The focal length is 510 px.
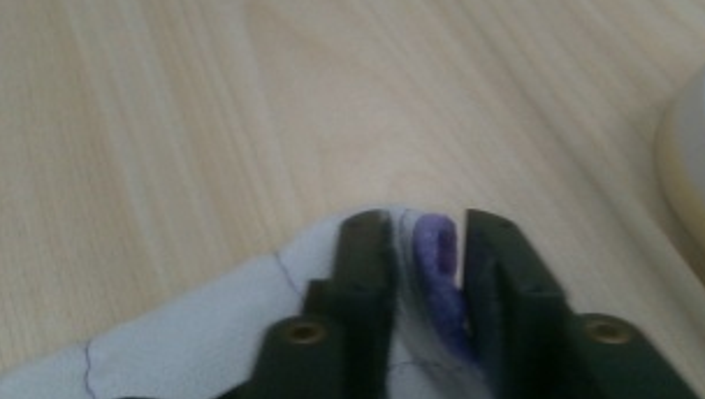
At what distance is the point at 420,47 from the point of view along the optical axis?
0.149 m

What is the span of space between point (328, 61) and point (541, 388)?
0.109 m

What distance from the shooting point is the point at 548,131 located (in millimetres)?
136

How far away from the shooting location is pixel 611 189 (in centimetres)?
12.9

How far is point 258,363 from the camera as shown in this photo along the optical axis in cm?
6.2

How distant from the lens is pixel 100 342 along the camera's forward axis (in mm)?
120

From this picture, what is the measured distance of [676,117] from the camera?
0.123m

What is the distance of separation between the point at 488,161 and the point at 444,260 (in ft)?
0.158

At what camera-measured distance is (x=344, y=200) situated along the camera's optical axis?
0.131m

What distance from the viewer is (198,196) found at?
0.439 ft

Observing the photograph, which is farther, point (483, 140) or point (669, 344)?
point (483, 140)

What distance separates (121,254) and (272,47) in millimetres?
72

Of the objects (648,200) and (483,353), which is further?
(648,200)

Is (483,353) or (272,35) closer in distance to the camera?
(483,353)

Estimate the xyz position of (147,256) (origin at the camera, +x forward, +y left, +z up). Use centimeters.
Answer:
(12.8, 5.1, -1.4)

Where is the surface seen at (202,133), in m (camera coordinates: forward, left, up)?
(0.141, 0.041, 0.018)

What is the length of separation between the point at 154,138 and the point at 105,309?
47 millimetres

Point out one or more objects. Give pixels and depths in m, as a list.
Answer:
- purple hem (437,277): 0.093 m
